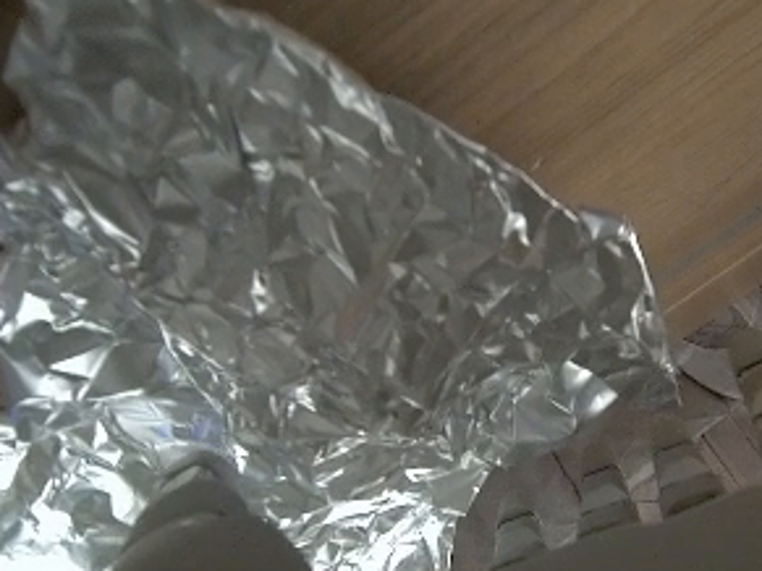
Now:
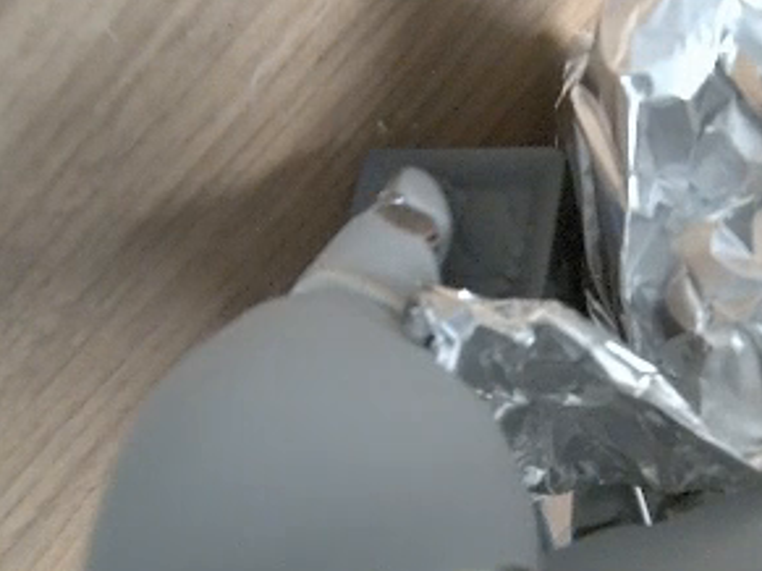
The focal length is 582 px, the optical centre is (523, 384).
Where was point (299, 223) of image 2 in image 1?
hidden
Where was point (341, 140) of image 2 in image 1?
hidden
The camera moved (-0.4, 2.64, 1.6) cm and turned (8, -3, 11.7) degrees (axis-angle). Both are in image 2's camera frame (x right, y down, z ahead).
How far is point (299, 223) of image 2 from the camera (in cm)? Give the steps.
Match in image 1: hidden, so can't triangulate
Depth by eye ≈ 15.2 cm
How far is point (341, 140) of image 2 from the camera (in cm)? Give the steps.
Match in image 1: hidden, so can't triangulate
Depth by eye ≈ 14.4 cm
